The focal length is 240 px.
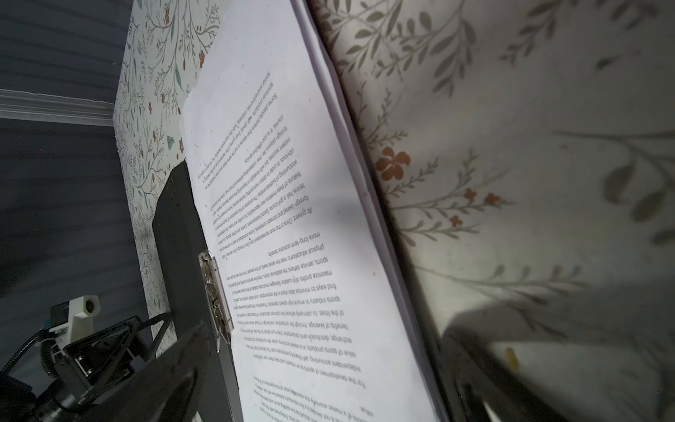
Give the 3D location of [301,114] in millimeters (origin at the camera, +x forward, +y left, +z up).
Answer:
(128, 13, 46)

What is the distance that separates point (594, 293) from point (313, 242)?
0.106 m

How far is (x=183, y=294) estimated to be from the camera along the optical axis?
34.5 cm

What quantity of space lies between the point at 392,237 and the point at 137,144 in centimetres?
54.0

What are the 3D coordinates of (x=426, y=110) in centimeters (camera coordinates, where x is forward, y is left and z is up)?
(9.0, -3.8, 3.4)

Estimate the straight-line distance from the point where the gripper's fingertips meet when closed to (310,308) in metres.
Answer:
0.047

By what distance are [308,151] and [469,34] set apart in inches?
3.14

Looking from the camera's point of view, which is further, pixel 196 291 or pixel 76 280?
pixel 76 280

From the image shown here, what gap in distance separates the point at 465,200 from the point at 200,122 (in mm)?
233

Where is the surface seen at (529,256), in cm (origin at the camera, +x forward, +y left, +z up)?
(7.4, -6.4, -1.5)

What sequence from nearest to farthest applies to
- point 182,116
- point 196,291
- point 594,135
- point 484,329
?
point 594,135
point 484,329
point 182,116
point 196,291

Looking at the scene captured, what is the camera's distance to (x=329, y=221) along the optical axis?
0.123 meters

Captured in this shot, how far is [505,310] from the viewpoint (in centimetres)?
8.0

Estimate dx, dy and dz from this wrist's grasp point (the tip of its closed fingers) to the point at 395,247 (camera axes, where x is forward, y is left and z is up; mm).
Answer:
(11, -32, 33)

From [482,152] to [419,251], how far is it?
42mm

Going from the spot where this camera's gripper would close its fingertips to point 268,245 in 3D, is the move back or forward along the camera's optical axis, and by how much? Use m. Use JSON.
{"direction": "forward", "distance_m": 0.072}

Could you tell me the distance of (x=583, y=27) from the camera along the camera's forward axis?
6.1 centimetres

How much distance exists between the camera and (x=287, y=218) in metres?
0.147

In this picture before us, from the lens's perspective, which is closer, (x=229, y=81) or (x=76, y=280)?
(x=229, y=81)

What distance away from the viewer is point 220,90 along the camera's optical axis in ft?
0.619

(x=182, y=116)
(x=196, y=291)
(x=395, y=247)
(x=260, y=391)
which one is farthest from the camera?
(x=196, y=291)

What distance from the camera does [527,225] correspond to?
73 mm

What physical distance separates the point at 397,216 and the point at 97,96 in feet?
2.794

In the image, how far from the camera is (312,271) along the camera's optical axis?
136mm

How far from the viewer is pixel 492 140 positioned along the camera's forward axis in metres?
0.077

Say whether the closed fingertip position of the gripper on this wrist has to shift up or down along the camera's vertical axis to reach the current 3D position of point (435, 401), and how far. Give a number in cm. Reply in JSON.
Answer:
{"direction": "down", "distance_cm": 2.6}

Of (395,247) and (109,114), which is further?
(109,114)
